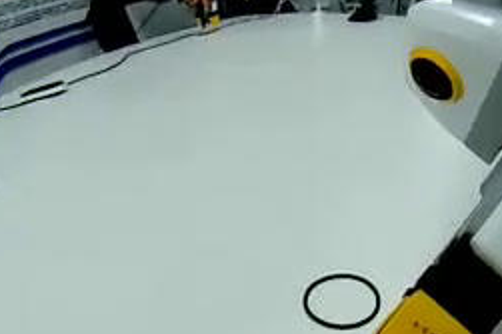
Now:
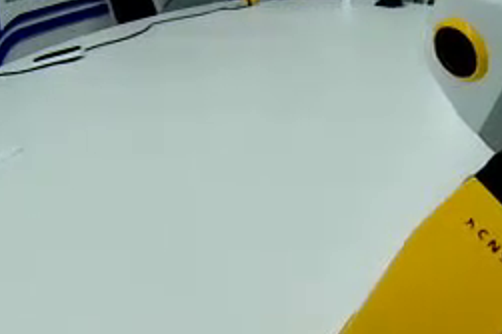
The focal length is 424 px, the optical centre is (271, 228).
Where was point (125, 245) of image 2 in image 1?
[84, 264]
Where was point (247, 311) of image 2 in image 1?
[168, 312]
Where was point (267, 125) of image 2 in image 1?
[213, 154]
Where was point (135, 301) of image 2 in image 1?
[87, 307]
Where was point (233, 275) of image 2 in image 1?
[162, 284]
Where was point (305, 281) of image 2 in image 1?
[216, 288]
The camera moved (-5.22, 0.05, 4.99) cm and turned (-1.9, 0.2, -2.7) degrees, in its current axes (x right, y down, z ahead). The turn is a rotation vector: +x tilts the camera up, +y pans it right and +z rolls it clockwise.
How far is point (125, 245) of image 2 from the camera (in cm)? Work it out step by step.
Match in image 1: (84, 264)
Lens distortion: too large to triangulate
Depth ≈ 23.5 cm
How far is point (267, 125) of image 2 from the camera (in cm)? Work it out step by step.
Match in image 1: (213, 154)
Lens distortion: small
Without the rotation = (213, 154) rotated by (1.9, -0.2, 2.7) degrees = (215, 137)
Parallax in x = 215 − 267 = -52 px
Pixels from centre = 215 − 271 = -56 px
Depth = (focal length × move right − pixels from centre × move ahead) / parallax = (424 × (-5.22) − (-56) × 4.99) / (-52) = (-2213.28 − (-279.44)) / (-52) = -1933.84 / (-52) = 37.2 cm
